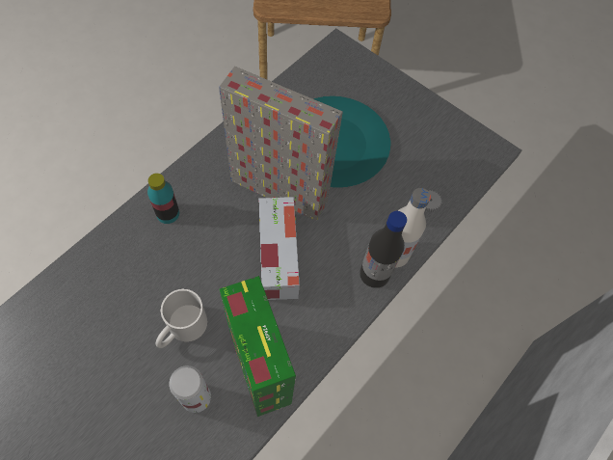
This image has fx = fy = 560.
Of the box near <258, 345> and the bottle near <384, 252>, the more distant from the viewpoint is the bottle.
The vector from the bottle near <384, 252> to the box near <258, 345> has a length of 11.4 inches.
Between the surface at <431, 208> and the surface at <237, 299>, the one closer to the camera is the surface at <237, 299>.
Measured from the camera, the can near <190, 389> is 34.1 inches away.
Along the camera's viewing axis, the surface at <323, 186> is 41.6 inches out.
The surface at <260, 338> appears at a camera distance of 31.8 inches.
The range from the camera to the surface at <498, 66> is 91.6 inches.
